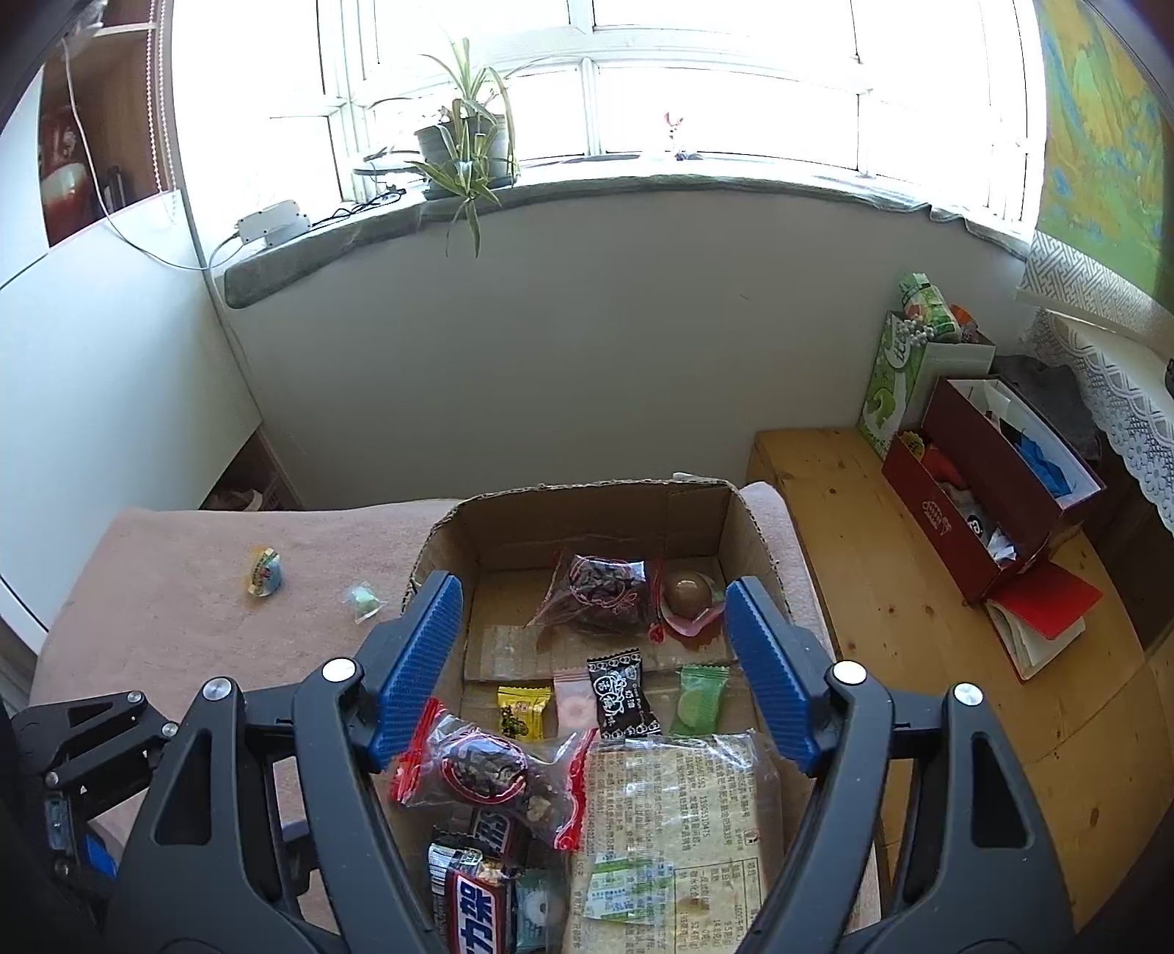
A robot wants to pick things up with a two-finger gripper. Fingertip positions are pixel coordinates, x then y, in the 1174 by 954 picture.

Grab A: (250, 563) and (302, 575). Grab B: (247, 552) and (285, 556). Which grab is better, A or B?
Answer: A

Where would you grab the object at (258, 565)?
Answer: [[247, 572], [303, 571]]

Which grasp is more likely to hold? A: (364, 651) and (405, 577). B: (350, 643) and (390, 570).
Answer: B

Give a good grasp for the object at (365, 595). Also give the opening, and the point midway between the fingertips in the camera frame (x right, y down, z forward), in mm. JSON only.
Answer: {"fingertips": [[352, 625], [378, 583]], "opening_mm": 37, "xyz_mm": [-150, 94, 267]}

